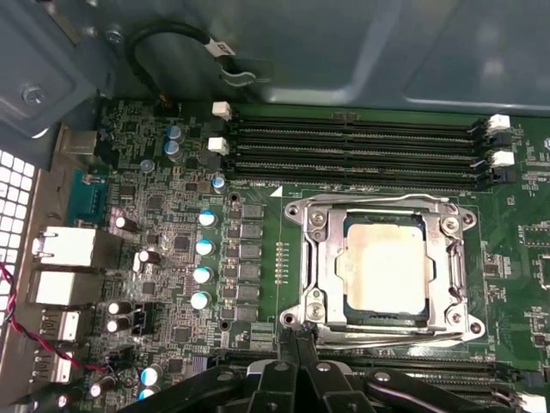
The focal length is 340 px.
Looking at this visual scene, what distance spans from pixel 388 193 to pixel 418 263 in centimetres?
4.0

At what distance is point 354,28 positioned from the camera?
0.473 ft

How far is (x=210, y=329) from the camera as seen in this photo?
6.77 inches

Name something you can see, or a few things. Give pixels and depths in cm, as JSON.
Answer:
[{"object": "cpu", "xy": [384, 266], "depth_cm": 17.1}, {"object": "metal-framed socket", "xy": [317, 259], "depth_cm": 17.5}]

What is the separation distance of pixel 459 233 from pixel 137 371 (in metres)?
0.178

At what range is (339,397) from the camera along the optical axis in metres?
0.088

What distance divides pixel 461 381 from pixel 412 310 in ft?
0.136

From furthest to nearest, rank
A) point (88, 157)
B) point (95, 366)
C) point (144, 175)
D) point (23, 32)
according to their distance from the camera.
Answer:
point (144, 175) > point (88, 157) > point (95, 366) > point (23, 32)

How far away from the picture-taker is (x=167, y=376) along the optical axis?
0.550ft

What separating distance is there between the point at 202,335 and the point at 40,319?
7.5cm

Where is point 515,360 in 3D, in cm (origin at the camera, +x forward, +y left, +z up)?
(16.9, -12.1, -7.5)

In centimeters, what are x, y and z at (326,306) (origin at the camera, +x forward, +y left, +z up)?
(16.9, -2.6, -4.7)

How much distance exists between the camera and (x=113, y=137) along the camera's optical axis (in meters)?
0.194

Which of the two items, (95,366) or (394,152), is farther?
(394,152)

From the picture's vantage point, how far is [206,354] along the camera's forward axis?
6.82 inches

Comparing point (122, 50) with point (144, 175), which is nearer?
point (122, 50)

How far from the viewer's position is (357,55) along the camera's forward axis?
0.528ft

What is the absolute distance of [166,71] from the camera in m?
0.174
